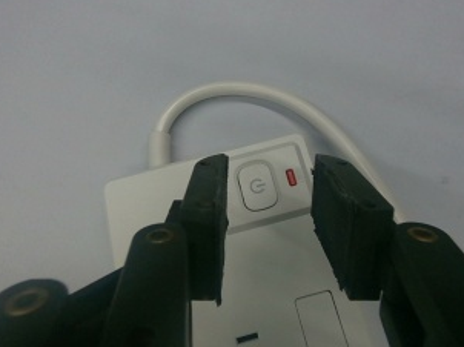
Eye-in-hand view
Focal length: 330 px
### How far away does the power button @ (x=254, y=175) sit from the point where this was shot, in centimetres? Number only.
12.8

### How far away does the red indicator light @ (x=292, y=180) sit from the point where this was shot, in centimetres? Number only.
12.7

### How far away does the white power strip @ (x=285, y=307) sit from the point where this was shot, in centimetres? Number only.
11.7

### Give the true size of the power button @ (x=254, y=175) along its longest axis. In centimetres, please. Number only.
1.9

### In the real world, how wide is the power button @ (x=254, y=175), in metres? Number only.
0.012

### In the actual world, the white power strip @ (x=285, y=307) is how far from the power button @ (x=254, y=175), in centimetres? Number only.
4.9

